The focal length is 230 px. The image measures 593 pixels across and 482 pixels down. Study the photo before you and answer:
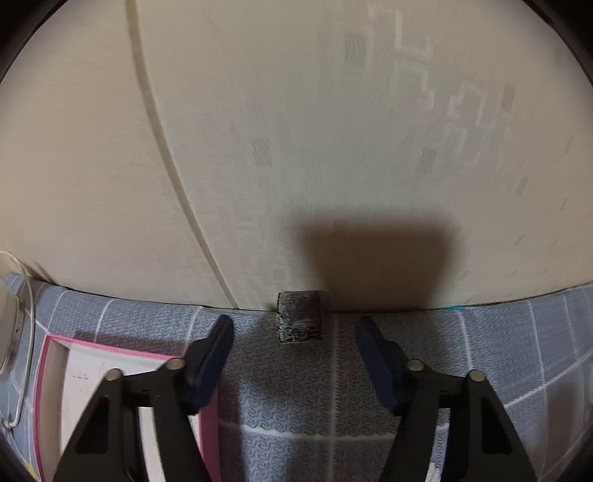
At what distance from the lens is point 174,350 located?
0.143m

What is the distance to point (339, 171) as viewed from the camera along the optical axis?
7.4 centimetres

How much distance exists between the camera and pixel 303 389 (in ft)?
0.410

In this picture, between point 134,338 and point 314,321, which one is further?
point 134,338

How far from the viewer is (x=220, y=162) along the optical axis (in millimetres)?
73

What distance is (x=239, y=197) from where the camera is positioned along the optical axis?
84 mm

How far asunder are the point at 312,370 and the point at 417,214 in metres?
0.110

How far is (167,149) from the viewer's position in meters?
0.068

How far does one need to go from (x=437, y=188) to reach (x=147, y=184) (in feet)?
0.390

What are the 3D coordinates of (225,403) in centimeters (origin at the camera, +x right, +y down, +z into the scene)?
(-4.4, 9.2, 11.9)

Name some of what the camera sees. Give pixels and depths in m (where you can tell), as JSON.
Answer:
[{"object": "pink-rimmed white box", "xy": [93, 370]}, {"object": "beige wall", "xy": [296, 148], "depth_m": 0.068}, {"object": "small dark block", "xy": [300, 314], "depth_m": 0.125}]

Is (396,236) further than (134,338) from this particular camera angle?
No

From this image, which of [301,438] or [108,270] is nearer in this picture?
[301,438]

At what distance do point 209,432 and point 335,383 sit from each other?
85mm

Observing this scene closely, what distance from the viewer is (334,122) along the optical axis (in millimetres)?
60

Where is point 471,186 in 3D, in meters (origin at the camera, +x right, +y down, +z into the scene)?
(0.072, -0.029, 0.069)

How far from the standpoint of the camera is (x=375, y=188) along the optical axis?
77 mm

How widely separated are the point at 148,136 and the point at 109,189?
4.1 cm
